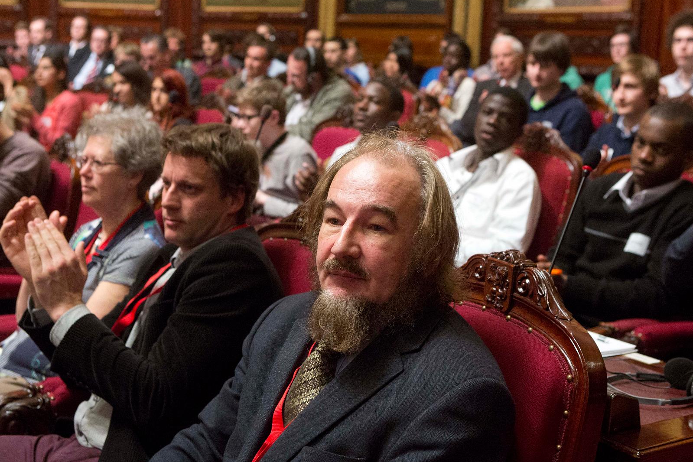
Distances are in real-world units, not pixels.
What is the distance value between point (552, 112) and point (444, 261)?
3368mm

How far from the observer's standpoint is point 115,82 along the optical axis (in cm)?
484

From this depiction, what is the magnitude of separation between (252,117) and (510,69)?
7.44 feet

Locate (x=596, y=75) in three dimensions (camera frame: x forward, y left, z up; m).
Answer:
(7.80, -2.56, 1.59)

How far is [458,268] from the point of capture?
4.74 ft

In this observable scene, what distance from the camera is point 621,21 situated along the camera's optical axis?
7438 mm

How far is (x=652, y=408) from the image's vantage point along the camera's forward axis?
56.4 inches

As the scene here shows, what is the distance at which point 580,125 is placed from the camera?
432cm

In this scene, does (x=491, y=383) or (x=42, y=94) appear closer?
(x=491, y=383)

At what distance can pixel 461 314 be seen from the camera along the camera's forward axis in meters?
1.42

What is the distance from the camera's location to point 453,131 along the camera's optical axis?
4.52 meters

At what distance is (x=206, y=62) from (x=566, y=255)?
6.83 m

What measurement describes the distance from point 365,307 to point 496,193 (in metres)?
1.78

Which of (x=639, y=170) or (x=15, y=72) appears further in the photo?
(x=15, y=72)

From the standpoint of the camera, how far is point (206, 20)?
34.9 feet

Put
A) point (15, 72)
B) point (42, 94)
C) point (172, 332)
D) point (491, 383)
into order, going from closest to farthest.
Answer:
point (491, 383) < point (172, 332) < point (42, 94) < point (15, 72)

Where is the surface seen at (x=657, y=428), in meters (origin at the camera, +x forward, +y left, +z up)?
(1.33, -0.55, -0.35)

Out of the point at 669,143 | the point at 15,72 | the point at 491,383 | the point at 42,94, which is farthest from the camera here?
the point at 15,72

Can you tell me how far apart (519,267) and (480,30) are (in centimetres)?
771

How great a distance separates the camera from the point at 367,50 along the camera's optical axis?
952 cm

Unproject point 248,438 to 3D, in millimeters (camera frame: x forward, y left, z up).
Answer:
(1354, 174, -369)

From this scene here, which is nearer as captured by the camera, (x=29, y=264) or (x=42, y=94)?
(x=29, y=264)

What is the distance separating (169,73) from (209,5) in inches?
249
